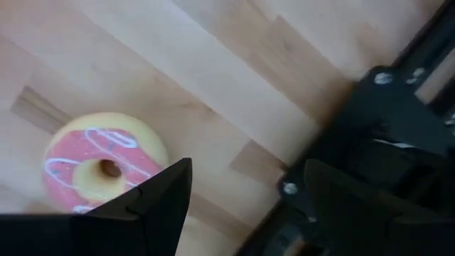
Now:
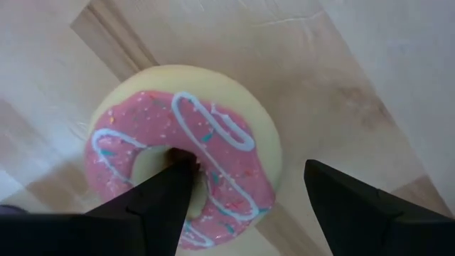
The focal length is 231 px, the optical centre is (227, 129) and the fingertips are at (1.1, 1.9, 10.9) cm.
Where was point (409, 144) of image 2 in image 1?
[233, 125]
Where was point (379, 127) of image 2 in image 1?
[211, 120]
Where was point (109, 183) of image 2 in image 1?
[60, 190]
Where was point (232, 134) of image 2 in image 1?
[122, 140]
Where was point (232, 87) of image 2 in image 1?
[116, 117]
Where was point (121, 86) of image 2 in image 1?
[56, 135]
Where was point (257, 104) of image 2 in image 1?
[137, 122]
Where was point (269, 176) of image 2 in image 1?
[152, 156]
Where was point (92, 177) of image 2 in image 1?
[49, 190]
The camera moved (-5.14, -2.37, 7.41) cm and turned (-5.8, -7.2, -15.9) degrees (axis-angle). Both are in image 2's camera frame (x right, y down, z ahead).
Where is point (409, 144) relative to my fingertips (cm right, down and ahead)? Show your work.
Match in image 1: (233, 125)
Lens distortion: small
With the camera's turn undone = (233, 125) rotated by (5.8, 7.2, 15.9) degrees = (266, 107)
Parallax in x = 266 - 409 = -143 px
Pixels from centre = 266 - 227 = 39 px
Depth = (focal length * move right - pixels from centre * move ahead) / parallax = (231 * (-5.14) - 39 * 7.41) / (-143) = (-1187.34 - 288.99) / (-143) = -1476.33 / (-143) = 10.3 cm
Right of the camera = (x - centre x) * depth / focal length = (409 - 227) * 10.3 / 231 = 8.1 cm
Down from the camera = (y - centre y) * depth / focal length = (144 - 129) * 10.3 / 231 = 0.7 cm
From the fingertips = (right, down, depth) - fingertips = (8.1, 0.7, 10.3) - (1.1, 1.9, 10.9) = (7.0, -1.2, -0.6) cm
Would the fingertips close on that exact spot? no
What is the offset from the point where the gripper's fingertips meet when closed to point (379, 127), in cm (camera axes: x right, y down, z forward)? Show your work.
Match in image 1: (211, 120)
Lens distortion: small
With the camera's turn undone = (211, 120) rotated by (5.8, 7.2, 15.9) degrees = (246, 97)
Parallax in x = 246 - 379 = -133 px
Pixels from centre = 246 - 227 = 19 px
Depth = (focal length * move right - pixels from centre * move ahead) / parallax = (231 * (-5.14) - 19 * 7.41) / (-133) = (-1187.34 - 140.79) / (-133) = -1328.13 / (-133) = 10.0 cm
Right of the camera = (x - centre x) * depth / focal length = (379 - 227) * 10.0 / 231 = 6.6 cm
Down from the camera = (y - centre y) * depth / focal length = (127 - 129) * 10.0 / 231 = -0.1 cm
From the fingertips = (right, down, depth) - fingertips = (6.6, -0.1, 10.0) - (1.1, 1.9, 10.9) = (5.5, -2.0, -0.9) cm
Would the fingertips close on that exact spot? no
